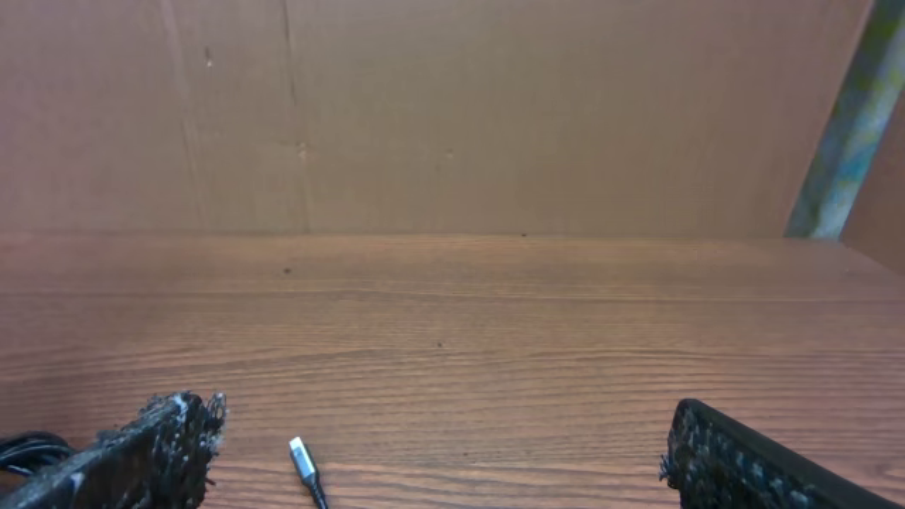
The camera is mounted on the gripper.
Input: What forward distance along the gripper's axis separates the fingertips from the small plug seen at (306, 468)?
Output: 13.5 cm
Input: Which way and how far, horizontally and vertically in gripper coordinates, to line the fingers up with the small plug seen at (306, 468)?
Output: left: 9.1 cm / down: 17.5 cm
